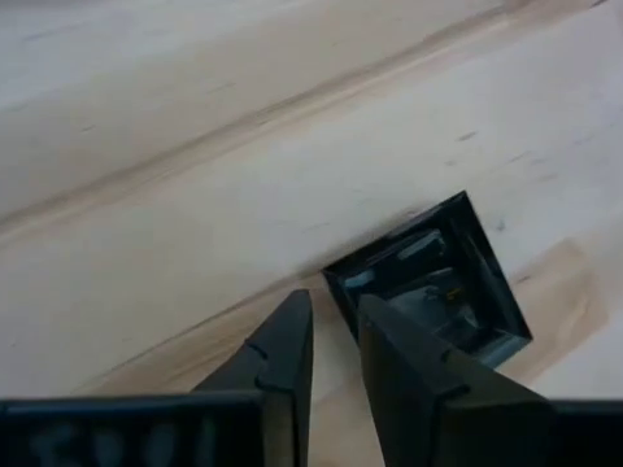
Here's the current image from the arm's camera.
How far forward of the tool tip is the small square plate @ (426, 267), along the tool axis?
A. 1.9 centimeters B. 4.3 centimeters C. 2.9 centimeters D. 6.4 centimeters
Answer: B
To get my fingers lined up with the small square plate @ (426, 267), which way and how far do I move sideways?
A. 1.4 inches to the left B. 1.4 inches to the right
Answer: B
